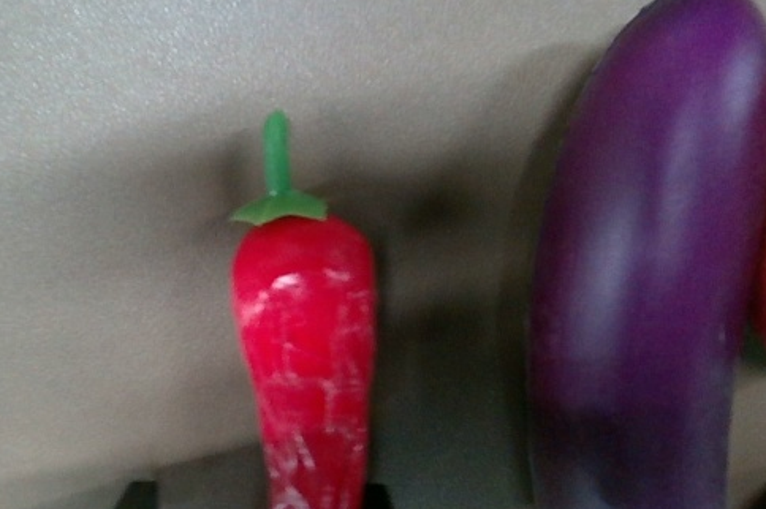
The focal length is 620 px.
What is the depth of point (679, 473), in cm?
11.6
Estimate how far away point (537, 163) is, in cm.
13.7
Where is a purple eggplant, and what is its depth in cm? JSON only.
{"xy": [656, 209], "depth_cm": 10.1}
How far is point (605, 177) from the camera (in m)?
0.104
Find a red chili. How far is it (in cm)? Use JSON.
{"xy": [303, 275], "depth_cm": 11.2}
